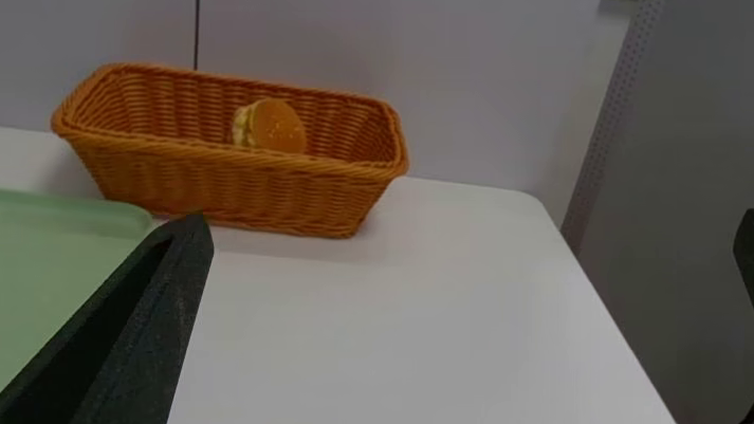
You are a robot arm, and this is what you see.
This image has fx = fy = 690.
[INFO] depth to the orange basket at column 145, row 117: 69.1 cm.
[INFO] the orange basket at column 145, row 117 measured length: 27.1 cm.
